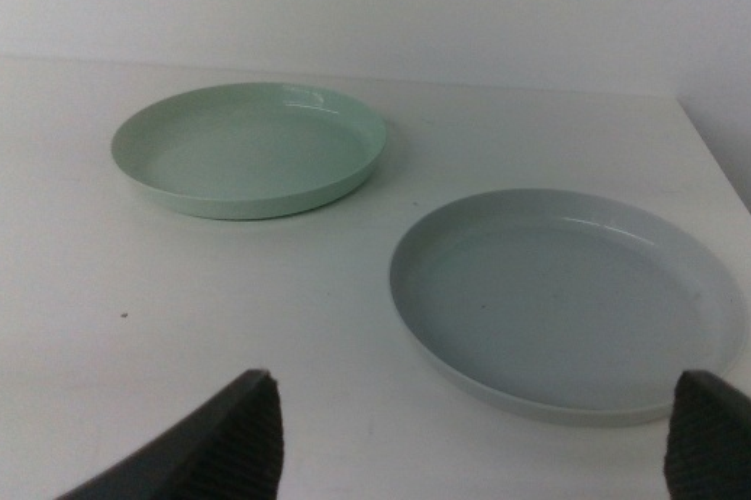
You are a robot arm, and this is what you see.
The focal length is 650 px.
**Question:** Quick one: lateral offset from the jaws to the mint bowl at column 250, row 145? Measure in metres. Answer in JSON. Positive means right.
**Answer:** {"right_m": -0.159}

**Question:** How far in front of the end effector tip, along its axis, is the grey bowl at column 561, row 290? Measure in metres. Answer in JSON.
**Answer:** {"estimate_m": 0.246}

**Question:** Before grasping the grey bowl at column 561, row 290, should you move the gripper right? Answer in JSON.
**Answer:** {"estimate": true}

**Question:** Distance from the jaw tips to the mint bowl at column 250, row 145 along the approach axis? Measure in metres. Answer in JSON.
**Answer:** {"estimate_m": 0.400}

